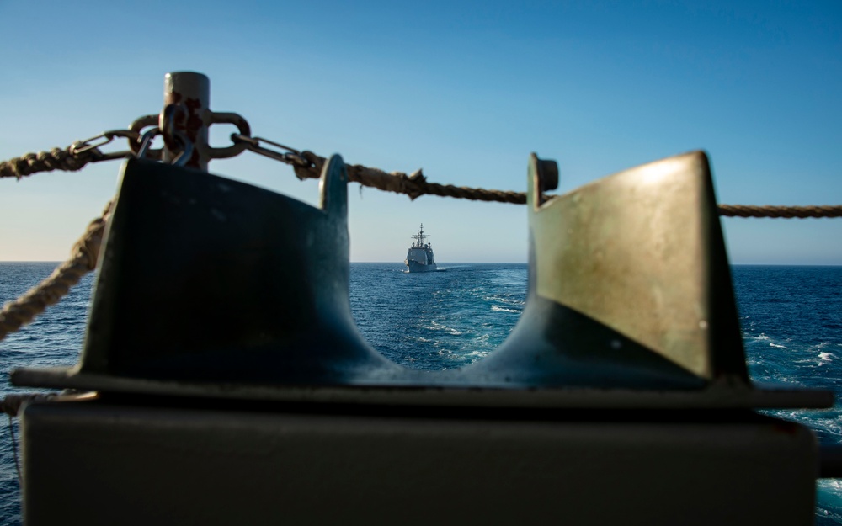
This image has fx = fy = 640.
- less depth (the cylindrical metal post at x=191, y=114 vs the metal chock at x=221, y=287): The metal chock
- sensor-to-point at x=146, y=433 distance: 500 mm
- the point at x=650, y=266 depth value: 527 mm
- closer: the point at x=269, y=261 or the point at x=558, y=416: The point at x=558, y=416
